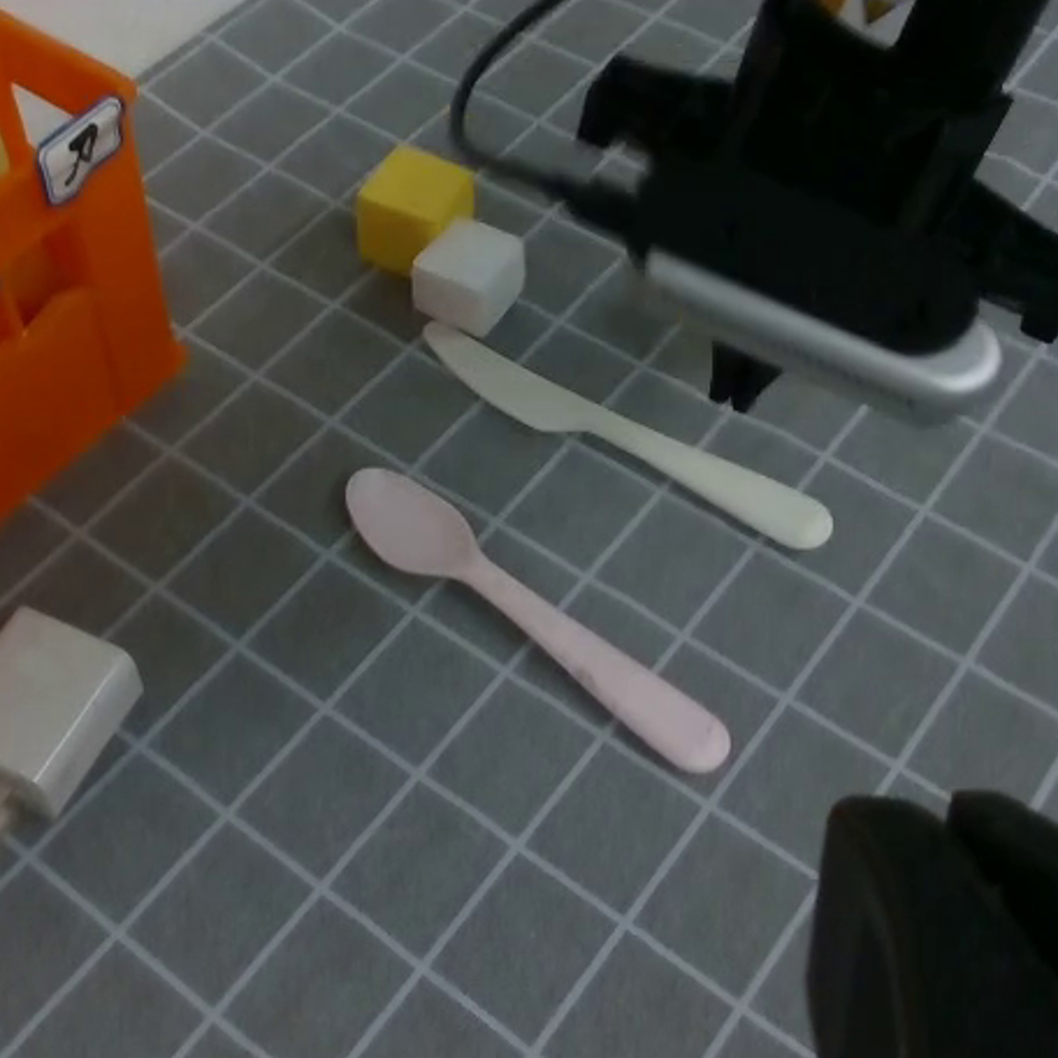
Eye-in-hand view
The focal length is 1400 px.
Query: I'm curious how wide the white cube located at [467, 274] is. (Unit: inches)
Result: 1.7 in
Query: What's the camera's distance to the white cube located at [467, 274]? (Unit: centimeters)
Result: 55.8 cm
